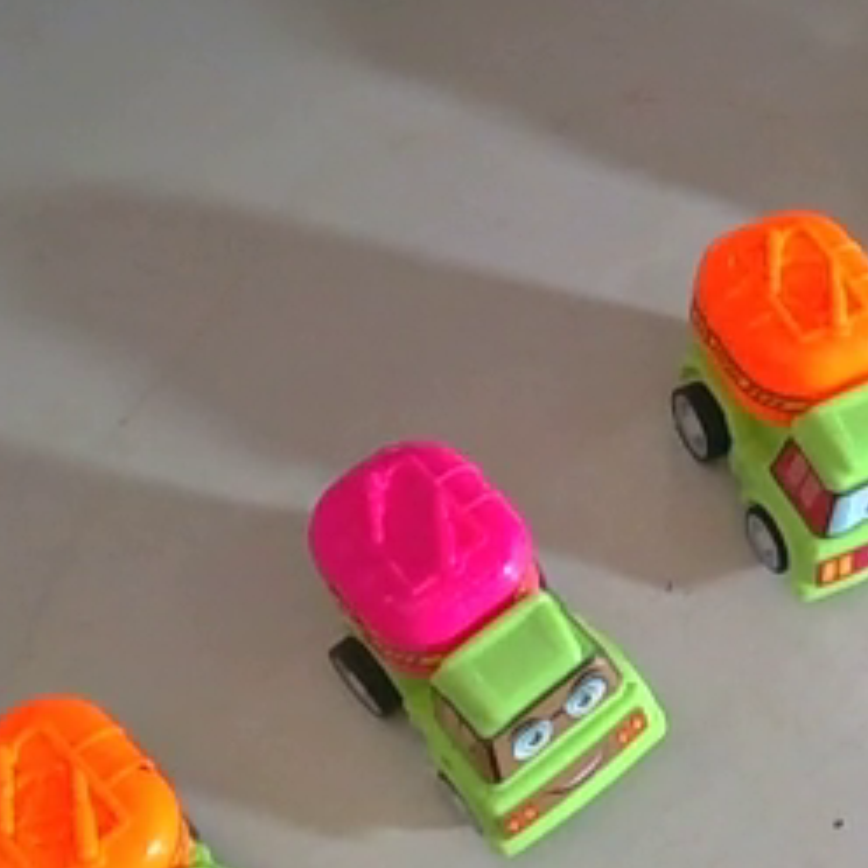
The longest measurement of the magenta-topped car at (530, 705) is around 5.5 cm.
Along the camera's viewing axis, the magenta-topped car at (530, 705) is 17.4 cm out.
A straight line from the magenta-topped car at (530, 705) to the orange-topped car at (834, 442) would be 5.6 cm long.
